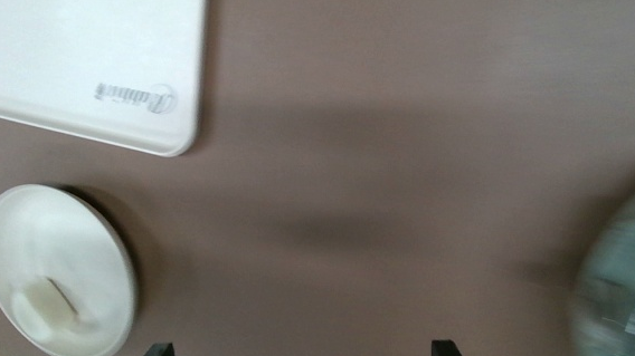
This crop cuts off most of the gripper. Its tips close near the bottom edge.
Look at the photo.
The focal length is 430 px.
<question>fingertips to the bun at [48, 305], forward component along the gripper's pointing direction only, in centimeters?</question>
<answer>30.6</answer>
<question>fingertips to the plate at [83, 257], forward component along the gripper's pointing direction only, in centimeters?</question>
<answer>29.1</answer>
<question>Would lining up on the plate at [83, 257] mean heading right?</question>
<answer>No.</answer>
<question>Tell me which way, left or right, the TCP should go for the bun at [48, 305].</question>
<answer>left</answer>
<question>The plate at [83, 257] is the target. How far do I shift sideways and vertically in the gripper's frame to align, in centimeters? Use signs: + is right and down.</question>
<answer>[-25.1, 4.4]</answer>
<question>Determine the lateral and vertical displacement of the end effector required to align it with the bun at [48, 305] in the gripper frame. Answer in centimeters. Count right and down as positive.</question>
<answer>[-30.3, 10.3]</answer>
